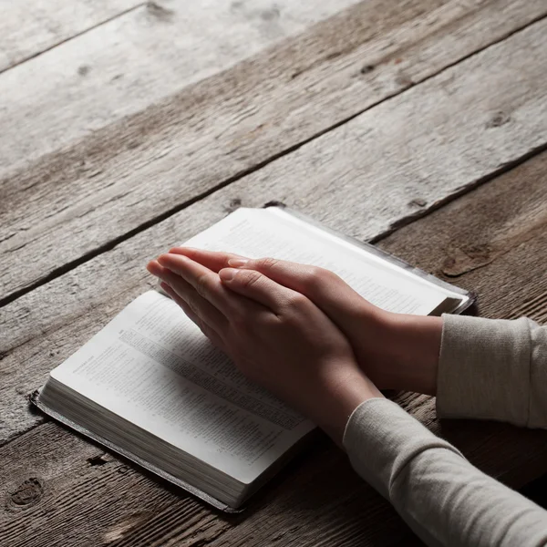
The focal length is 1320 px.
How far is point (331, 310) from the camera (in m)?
0.87
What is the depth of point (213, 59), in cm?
122.0
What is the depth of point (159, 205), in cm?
105.9
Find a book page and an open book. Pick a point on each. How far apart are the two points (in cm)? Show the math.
Book page: pixel (319, 253), depth ~ 95.6 cm
Open book: pixel (197, 382), depth ~ 89.1 cm
Gap across the image ~ 12.2 cm
Depth gap = 95.6 - 89.1 = 6.5 cm
Distance = sqrt(gap across the image**2 + depth gap**2) = sqrt(12.2**2 + 6.5**2) = 13.8 cm
